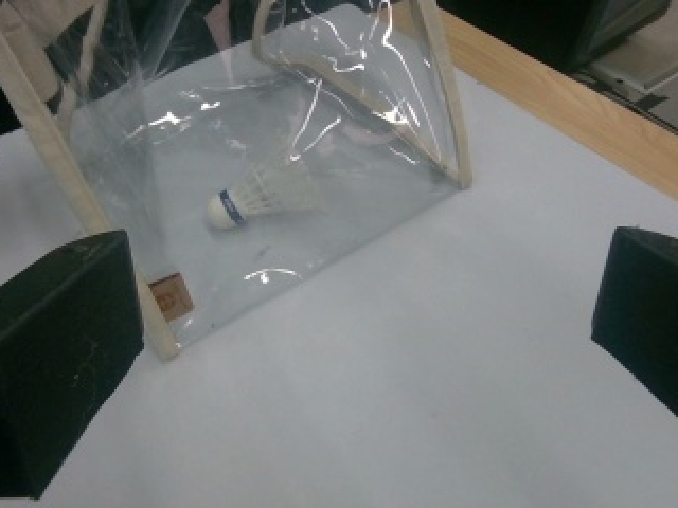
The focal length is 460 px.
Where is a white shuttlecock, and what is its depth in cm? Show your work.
Pixel: (276, 187)
Endpoints: (211, 202), (310, 178)
Span in the image = sqrt((310 - 211)^2 + (202 - 178)^2) = 102 px
Actual span: about 7.9 cm
Distance = focal length * actual span / span in the image = 460 * 7.9 / 102 = 35.6 cm
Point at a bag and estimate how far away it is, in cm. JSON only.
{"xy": [255, 140], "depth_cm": 39.3}
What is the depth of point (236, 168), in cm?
37.4
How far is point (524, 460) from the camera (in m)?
0.237
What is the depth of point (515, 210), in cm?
33.4
